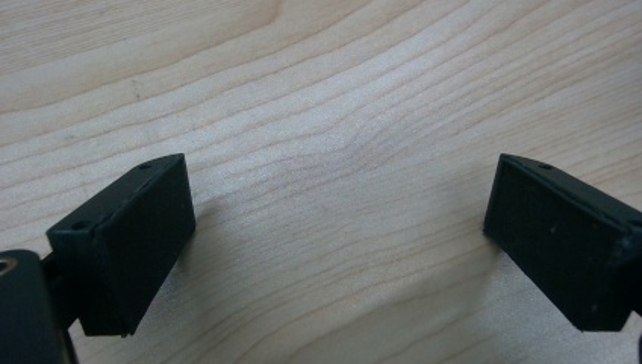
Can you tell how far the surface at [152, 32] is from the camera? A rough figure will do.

13 cm

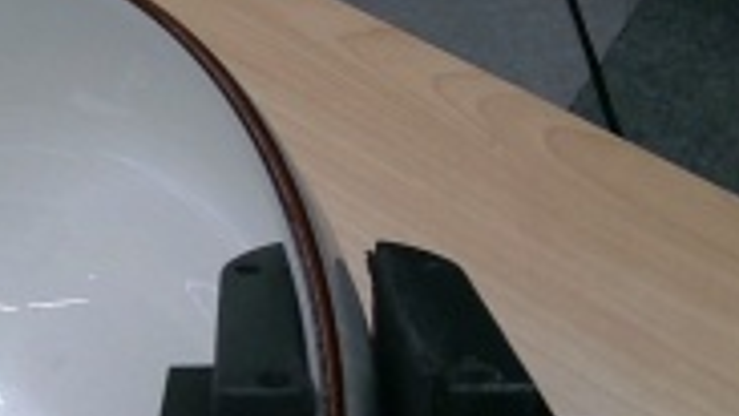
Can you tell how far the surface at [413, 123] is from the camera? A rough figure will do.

34 cm

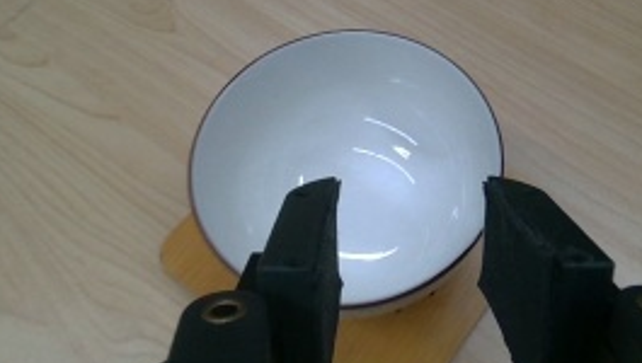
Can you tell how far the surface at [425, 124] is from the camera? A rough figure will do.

21 cm

